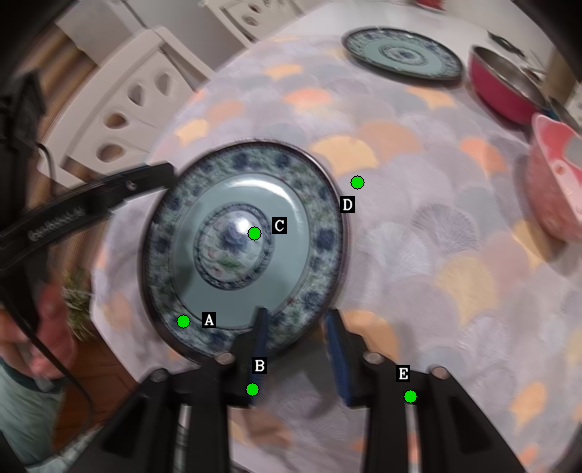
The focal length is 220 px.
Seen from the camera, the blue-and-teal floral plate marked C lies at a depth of 6 inches.
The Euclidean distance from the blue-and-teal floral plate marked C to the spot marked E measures 5 inches.
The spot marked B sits 3 inches from the camera.
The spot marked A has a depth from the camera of 6 inches.
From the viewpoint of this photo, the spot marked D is 6 inches away.
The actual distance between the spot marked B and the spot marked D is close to 6 inches.
